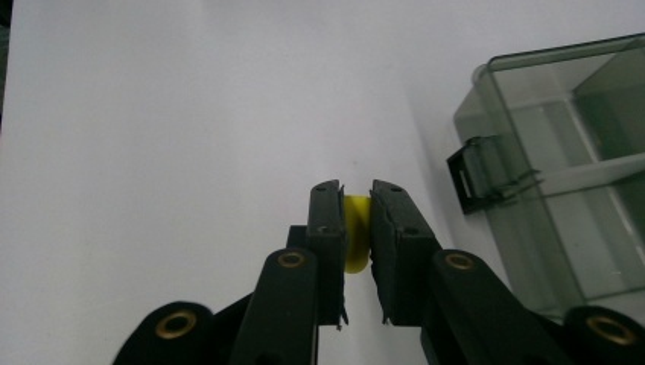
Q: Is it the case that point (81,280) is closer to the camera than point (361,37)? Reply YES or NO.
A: YES.
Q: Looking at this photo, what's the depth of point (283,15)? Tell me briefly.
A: Approximately 19.1 centimeters.
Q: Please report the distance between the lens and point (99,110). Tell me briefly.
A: Approximately 17.3 centimeters.
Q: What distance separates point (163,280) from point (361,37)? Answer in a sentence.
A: The distance is about 16.0 centimeters.
